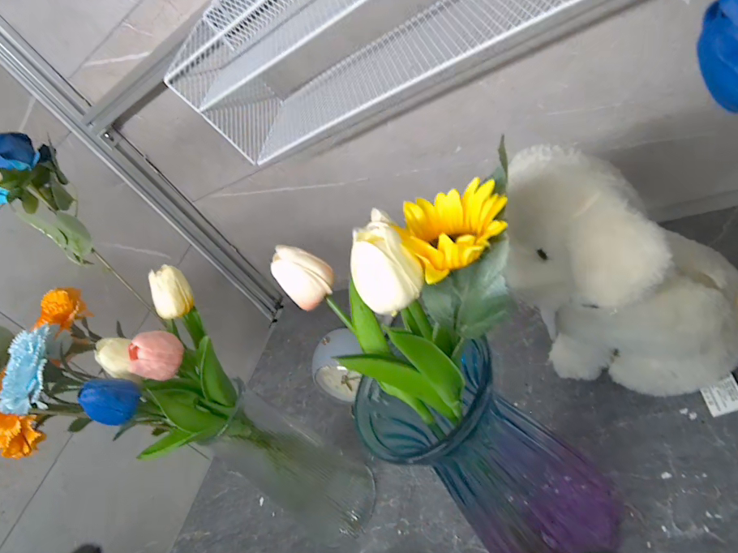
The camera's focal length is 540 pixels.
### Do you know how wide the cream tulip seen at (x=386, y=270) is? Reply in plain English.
That'd be about 33mm.

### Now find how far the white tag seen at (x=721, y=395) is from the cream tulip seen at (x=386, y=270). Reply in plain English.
I'd say 331mm.

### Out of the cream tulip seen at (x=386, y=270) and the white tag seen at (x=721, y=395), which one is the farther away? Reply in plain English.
The white tag, it's more distant.

